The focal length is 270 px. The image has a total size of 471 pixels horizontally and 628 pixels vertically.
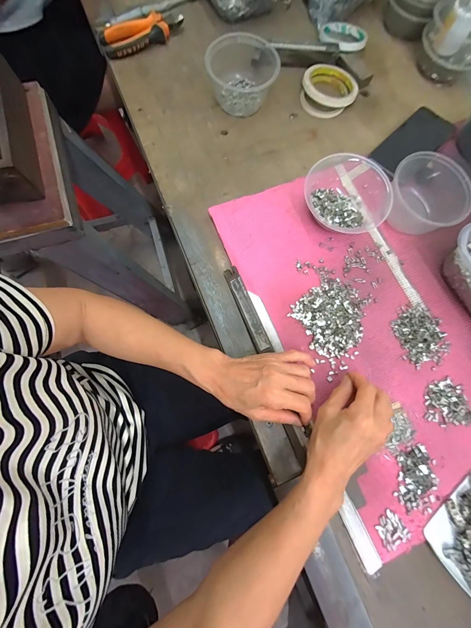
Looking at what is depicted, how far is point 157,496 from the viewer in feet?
1.501

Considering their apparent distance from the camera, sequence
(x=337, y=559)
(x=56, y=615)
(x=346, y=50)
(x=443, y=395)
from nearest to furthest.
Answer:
(x=56, y=615), (x=337, y=559), (x=443, y=395), (x=346, y=50)

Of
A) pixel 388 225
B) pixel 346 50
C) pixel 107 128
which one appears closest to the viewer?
pixel 388 225

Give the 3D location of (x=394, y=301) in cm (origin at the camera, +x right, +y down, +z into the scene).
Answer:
(23.5, -1.9, 40.5)

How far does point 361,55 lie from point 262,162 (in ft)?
0.966

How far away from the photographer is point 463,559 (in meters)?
0.326

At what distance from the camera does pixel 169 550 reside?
0.449 meters

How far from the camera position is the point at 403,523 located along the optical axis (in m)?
0.341

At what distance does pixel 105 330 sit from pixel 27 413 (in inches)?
4.93

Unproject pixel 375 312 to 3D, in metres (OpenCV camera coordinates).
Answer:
(0.205, -0.003, 0.400)

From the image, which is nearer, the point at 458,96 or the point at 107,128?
the point at 458,96

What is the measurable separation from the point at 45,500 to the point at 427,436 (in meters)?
0.438

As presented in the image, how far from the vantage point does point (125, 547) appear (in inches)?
16.81

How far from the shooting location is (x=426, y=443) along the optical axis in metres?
0.363

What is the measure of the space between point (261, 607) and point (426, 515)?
9.18 inches

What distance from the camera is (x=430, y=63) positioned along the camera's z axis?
0.489 meters

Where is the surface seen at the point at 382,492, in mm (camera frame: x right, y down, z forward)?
(188, 228, 349)

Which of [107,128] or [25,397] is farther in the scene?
[107,128]

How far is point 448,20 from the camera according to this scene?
1.426 ft

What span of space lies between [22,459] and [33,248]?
42.6cm

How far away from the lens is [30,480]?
0.222 meters

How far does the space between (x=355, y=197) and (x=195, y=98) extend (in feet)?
1.068
